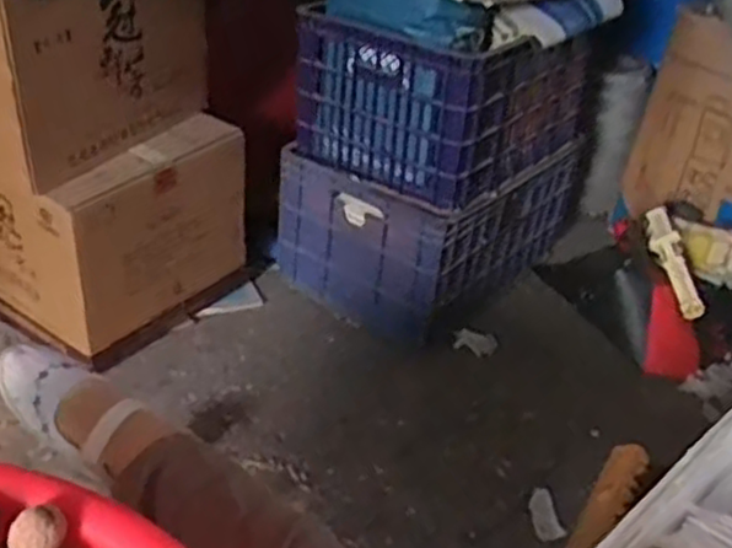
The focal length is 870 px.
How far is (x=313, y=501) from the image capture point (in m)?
1.254

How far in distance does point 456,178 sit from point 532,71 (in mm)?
255

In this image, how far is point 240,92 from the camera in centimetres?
170.4

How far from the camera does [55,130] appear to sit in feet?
4.143

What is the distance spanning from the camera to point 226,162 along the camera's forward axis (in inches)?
58.68

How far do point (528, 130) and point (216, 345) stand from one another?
0.674 metres

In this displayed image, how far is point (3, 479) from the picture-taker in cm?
55.9

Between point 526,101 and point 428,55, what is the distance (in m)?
0.219

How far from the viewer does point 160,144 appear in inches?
57.18

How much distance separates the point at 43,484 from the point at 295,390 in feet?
2.818

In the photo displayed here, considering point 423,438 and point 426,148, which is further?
point 426,148

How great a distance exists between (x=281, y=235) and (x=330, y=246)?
127mm

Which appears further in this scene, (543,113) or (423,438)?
(543,113)

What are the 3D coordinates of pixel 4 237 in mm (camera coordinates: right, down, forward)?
(-590, -59, 1409)

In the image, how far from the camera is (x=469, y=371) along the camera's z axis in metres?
1.484

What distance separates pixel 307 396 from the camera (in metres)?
1.391

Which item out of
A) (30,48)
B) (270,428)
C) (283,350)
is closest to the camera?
(30,48)

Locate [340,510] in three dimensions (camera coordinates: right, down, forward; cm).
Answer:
(-3.6, 34.1, 125.5)

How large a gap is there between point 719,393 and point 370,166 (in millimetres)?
725

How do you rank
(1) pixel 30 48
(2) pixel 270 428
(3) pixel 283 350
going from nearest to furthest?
1. (1) pixel 30 48
2. (2) pixel 270 428
3. (3) pixel 283 350

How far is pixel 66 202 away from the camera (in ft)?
4.243

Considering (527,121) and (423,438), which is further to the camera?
(527,121)

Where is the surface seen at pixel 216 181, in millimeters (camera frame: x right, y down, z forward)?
(-256, -159, 1489)
